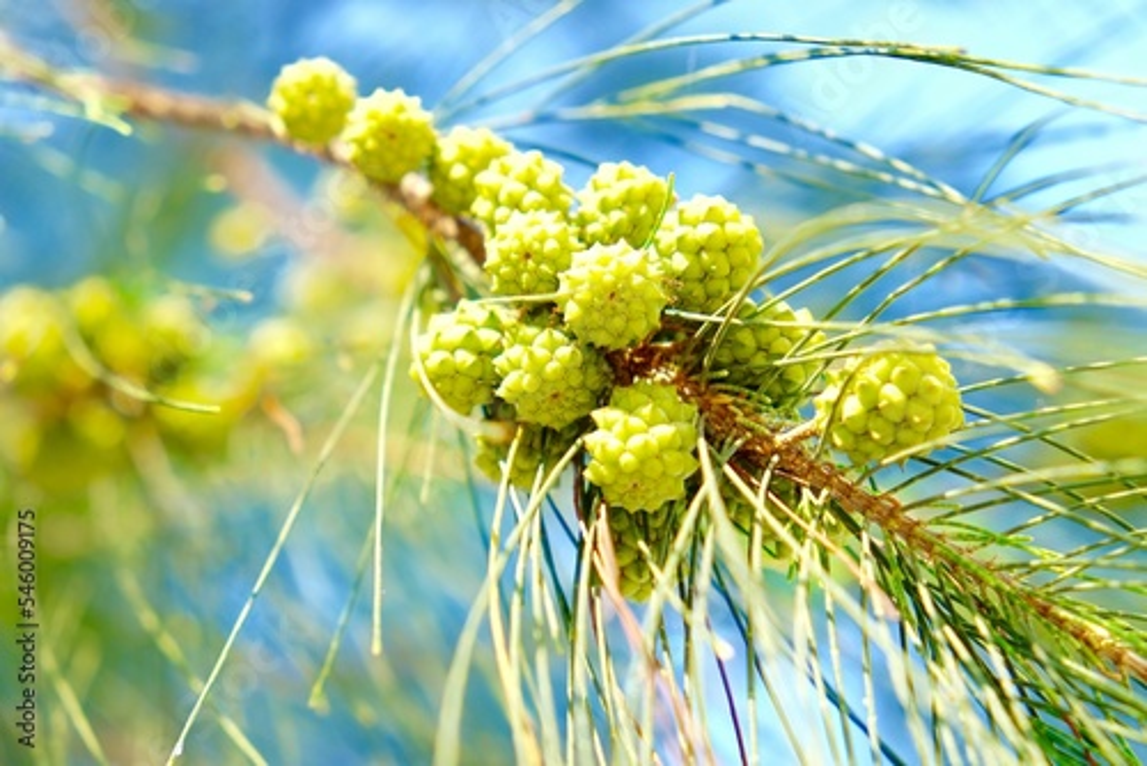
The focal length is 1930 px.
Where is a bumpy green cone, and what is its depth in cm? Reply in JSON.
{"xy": [643, 446], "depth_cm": 20.6}
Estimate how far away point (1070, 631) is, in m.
0.21
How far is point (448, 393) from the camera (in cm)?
22.3
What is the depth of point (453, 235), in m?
0.26
